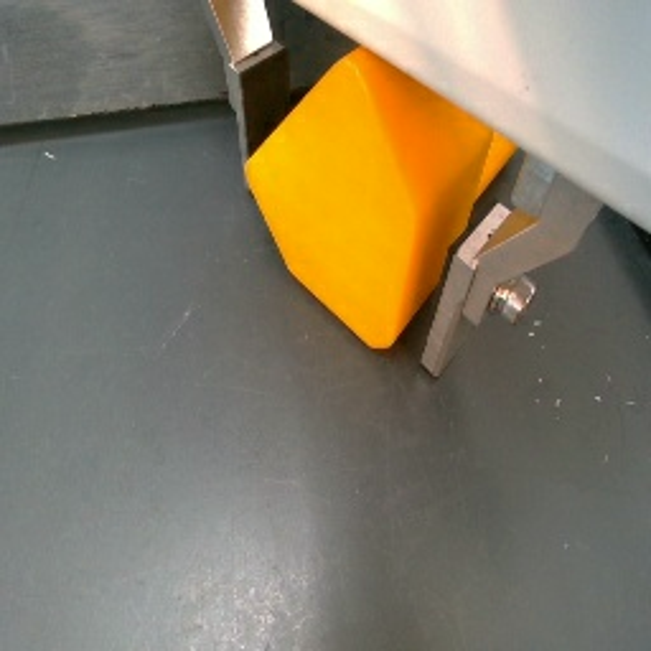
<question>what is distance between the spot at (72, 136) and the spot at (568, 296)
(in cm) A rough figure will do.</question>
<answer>Approximately 22 cm</answer>
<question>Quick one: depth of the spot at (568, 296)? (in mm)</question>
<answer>Approximately 141 mm</answer>
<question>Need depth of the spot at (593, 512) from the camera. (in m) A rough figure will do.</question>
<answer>Approximately 0.11 m</answer>
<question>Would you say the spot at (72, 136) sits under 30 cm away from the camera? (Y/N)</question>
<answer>Y</answer>
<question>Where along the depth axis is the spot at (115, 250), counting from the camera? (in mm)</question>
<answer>Approximately 160 mm</answer>
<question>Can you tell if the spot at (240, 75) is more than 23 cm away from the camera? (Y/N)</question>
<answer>N</answer>
